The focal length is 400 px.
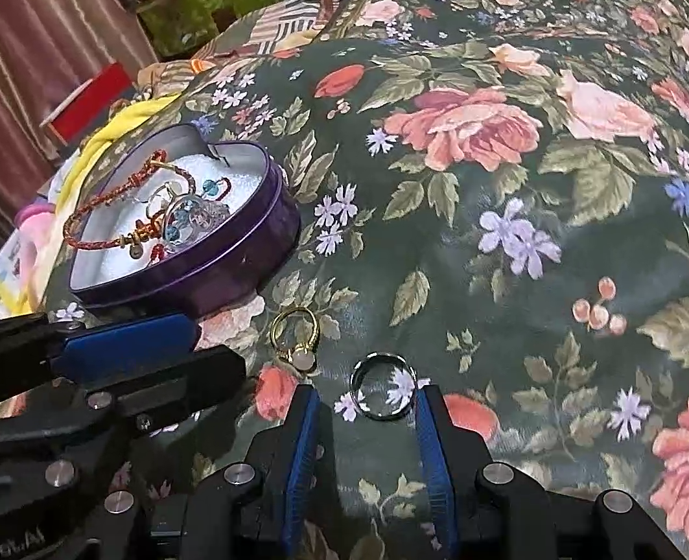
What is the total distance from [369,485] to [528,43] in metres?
0.298

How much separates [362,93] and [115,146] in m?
0.215

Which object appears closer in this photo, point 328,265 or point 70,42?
point 328,265

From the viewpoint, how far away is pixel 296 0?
2.683 ft

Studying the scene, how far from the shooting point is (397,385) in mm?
124

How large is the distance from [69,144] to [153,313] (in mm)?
1046

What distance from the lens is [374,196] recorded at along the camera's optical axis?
0.486 feet

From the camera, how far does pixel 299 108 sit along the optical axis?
0.200m

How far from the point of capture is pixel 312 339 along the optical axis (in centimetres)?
13.9

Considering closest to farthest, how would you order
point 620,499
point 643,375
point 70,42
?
point 620,499
point 643,375
point 70,42

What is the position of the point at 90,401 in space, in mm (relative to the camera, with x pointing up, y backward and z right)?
(-29, -82, -63)

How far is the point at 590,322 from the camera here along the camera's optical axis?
4.16 inches

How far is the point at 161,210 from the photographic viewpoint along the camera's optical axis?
15.9 centimetres

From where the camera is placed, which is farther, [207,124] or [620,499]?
[207,124]

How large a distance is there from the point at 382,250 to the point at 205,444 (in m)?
0.091

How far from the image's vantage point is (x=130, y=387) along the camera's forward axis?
9.4 cm

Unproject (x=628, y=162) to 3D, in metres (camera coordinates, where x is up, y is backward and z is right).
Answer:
(0.046, -0.119, 0.106)

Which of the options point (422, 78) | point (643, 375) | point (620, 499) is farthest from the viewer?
point (422, 78)

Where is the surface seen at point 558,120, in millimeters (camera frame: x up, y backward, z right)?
(69, -143, 89)

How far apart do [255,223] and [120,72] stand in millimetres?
1125

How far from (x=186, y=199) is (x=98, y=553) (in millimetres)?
140

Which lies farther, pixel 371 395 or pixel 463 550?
pixel 371 395

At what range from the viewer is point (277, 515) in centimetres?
6.5
